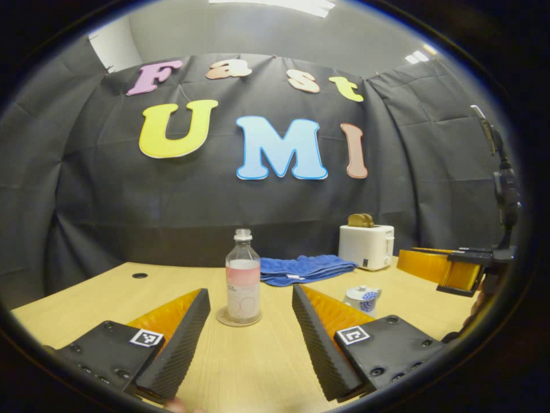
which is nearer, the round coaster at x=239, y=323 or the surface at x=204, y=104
round coaster at x=239, y=323

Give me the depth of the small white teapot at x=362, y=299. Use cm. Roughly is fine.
27

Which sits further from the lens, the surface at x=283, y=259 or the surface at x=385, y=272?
surface at x=283, y=259

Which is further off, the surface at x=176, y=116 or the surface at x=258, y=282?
surface at x=176, y=116

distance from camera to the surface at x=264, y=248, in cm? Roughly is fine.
71

